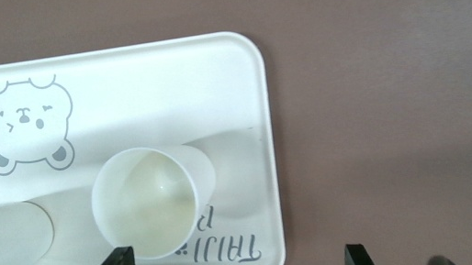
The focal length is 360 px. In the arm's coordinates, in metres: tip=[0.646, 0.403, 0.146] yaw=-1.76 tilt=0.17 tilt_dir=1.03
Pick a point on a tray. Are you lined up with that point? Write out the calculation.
Tray: at (47, 119)
Spot straight below the gripper: (275, 182)
Gap right in the picture ≈ -0.216 m
Gap up in the picture ≈ 0.053 m
Picture right, in the arm's axes = (cos(yaw), sin(yaw)) = (cos(-1.76), sin(-1.76)) = (-0.188, -0.982)
Picture up, in the arm's axes = (-sin(yaw), cos(yaw)) = (0.982, -0.188)
Move = gap right * picture right + gap up * picture up = -0.216 * (-0.188, -0.982) + 0.053 * (0.982, -0.188) = (0.093, 0.202) m
New position = tip + move = (0.646, 0.403) + (0.093, 0.202) = (0.739, 0.605) m
Length of the move = sqrt(0.093^2 + 0.202^2) = 0.222 m
Lined up (within 0.02 m)? 0.222 >= 0.02, so no
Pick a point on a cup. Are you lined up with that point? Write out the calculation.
Cup: at (151, 193)
Spot straight below the gripper: (275, 182)
Gap right in the picture ≈ -0.107 m
Gap up in the picture ≈ -0.010 m
Picture right, in the arm's axes = (cos(yaw), sin(yaw)) = (cos(-1.76), sin(-1.76)) = (-0.188, -0.982)
Picture up, in the arm's axes = (-sin(yaw), cos(yaw)) = (0.982, -0.188)
Move = gap right * picture right + gap up * picture up = -0.107 * (-0.188, -0.982) + (-0.010) * (0.982, -0.188) = (0.010, 0.107) m
New position = tip + move = (0.646, 0.403) + (0.010, 0.107) = (0.656, 0.510) m
Length of the move = sqrt(0.010^2 + 0.107^2) = 0.107 m
Lined up (within 0.02 m)? 0.107 >= 0.02, so no
